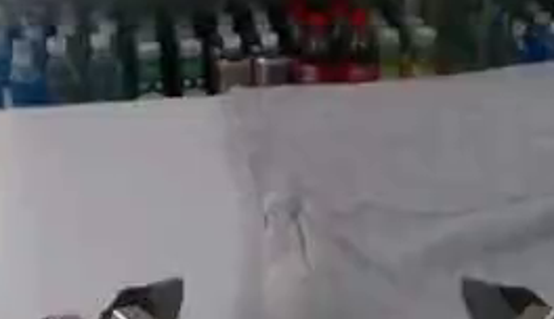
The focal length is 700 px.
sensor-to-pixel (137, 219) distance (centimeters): 32.6
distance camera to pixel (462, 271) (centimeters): 29.0
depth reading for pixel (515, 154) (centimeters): 38.0
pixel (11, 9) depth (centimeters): 133.6
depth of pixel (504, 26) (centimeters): 117.4
